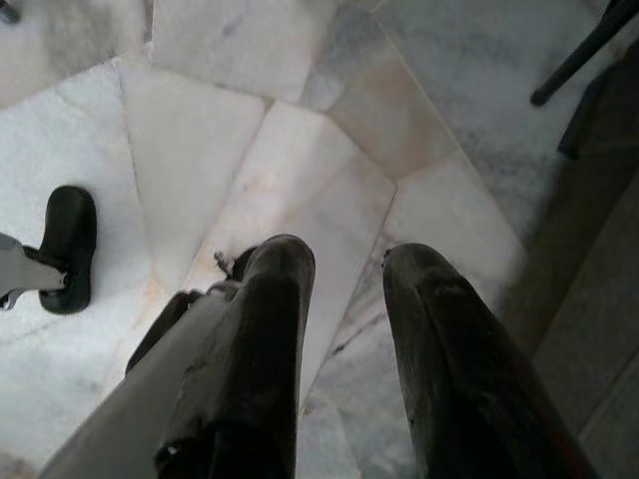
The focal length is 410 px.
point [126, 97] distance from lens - 0.614 m
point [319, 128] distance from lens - 0.635 m
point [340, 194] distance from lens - 0.644 m
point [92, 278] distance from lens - 0.633 m
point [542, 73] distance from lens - 0.644 m
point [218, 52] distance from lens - 0.617 m
